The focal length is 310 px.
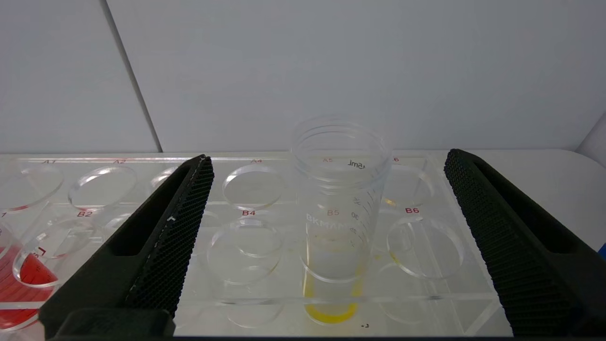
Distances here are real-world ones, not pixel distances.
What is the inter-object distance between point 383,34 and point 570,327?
0.21 metres

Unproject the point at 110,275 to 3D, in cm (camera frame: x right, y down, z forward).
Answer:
(-4.4, 2.3, 7.0)

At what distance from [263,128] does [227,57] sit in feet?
0.22

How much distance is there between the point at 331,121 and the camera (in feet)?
0.89

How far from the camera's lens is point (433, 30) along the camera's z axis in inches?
8.72

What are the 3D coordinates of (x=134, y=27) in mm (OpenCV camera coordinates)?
(-120, -103, 215)

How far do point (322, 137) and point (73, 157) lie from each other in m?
0.23

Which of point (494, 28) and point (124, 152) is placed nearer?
point (494, 28)

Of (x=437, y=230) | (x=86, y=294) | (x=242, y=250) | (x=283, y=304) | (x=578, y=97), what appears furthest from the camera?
(x=578, y=97)

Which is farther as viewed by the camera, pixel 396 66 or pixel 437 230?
pixel 396 66

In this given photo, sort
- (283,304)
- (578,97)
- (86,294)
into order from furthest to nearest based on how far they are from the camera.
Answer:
(578,97) > (283,304) > (86,294)

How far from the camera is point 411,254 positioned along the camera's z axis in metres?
0.20

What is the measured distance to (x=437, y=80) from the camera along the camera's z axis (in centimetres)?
24.7

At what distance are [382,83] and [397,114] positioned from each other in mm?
34

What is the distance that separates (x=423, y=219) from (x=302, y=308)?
0.11 meters

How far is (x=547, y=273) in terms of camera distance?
0.233ft

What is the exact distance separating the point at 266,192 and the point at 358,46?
0.13m

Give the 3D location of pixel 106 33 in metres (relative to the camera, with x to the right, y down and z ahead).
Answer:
(-0.141, -0.100, 0.217)

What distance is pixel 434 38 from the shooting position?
0.738ft

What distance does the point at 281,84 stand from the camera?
0.806ft

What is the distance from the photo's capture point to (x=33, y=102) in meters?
0.25

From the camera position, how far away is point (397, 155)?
285 mm

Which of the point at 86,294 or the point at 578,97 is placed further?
the point at 578,97
